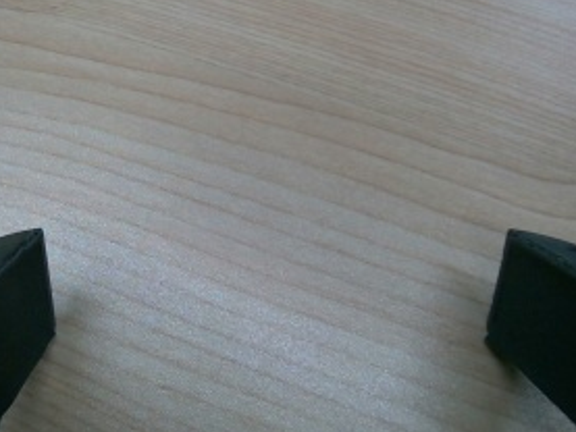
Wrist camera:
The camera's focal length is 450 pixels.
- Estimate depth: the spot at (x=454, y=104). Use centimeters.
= 13.1
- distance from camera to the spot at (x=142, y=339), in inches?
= 3.7
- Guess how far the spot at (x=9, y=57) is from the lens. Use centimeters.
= 12.3
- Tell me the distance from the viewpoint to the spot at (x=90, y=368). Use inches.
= 3.5
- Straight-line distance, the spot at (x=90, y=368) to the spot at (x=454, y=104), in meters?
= 0.115
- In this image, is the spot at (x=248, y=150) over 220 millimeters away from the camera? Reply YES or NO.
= NO
